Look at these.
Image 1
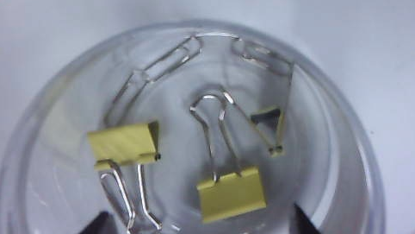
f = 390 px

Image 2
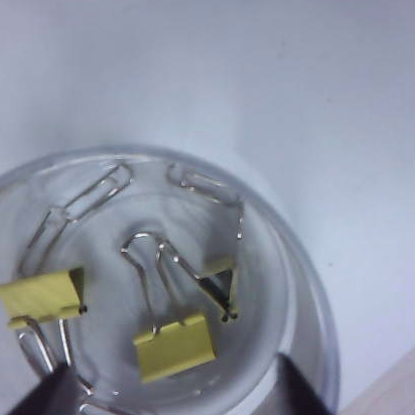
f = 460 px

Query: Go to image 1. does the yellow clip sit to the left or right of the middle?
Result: left
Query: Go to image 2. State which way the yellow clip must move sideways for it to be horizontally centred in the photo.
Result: right
